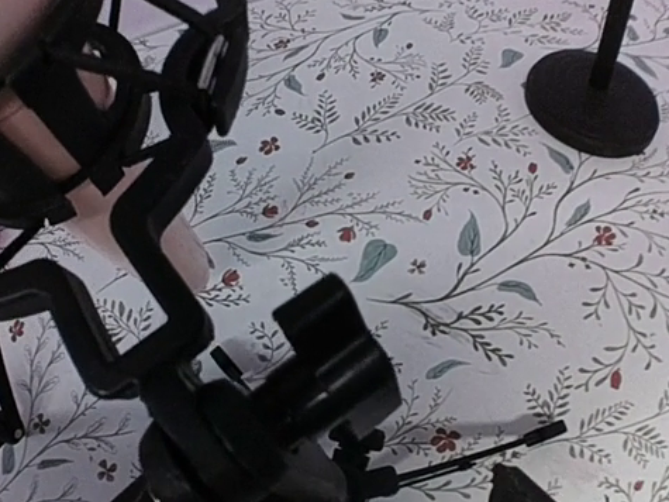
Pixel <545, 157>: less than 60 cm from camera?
Yes.
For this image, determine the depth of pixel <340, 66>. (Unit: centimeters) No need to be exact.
39 cm.
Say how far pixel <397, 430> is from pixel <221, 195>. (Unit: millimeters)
198 mm.
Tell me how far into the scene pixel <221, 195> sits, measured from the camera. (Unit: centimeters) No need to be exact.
33 cm.
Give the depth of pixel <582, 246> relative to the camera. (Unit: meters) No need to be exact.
0.27 m.
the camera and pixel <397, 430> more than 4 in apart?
Yes.
